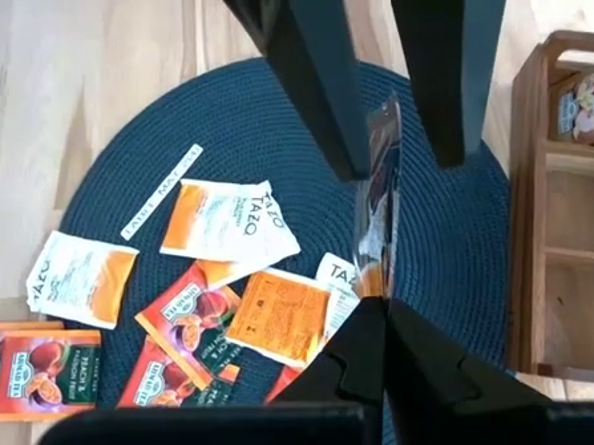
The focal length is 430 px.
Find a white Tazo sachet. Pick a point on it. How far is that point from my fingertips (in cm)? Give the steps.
Where the fingertips would meet: pixel (388, 312), depth ≈ 10.9 cm
White Tazo sachet: pixel (83, 266), depth ≈ 34.1 cm
Forward = object depth - fingertip depth = 34.1 - 10.9 = 23.2 cm
Right of the fingertips ≈ -22.0 cm
Down from the fingertips ≈ 0.3 cm
Distance = sqrt(forward^2 + right^2 + down^2) = sqrt(23.2^2 + (-22.0)^2 + 0.3^2) = 32.0 cm
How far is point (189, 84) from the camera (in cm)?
38.1
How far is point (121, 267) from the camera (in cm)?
34.0
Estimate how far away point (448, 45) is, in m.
0.09
